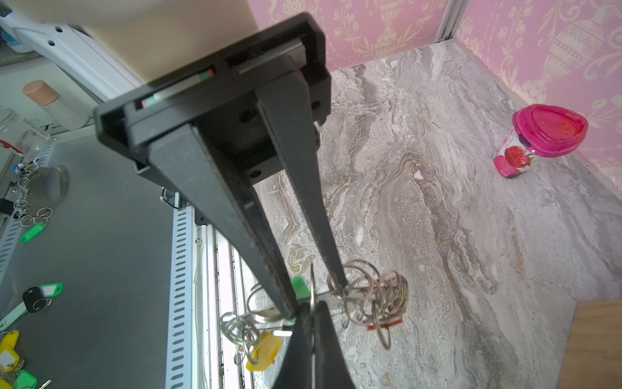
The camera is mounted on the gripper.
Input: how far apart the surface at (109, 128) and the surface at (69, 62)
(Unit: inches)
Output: The 3D distance between the surface at (109, 128) and the surface at (69, 62) comes to 12.5 inches.
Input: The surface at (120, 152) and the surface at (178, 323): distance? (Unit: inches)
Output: Straight-line distance, the surface at (120, 152) to the surface at (178, 323): 15.0 inches.
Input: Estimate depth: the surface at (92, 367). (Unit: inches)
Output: The surface at (92, 367) has a depth from the camera of 13.6 inches.
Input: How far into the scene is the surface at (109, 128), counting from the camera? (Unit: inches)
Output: The camera depth at the surface at (109, 128) is 3.5 inches.
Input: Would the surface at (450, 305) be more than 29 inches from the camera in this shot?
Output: Nope
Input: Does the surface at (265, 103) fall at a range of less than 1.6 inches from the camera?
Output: Nope
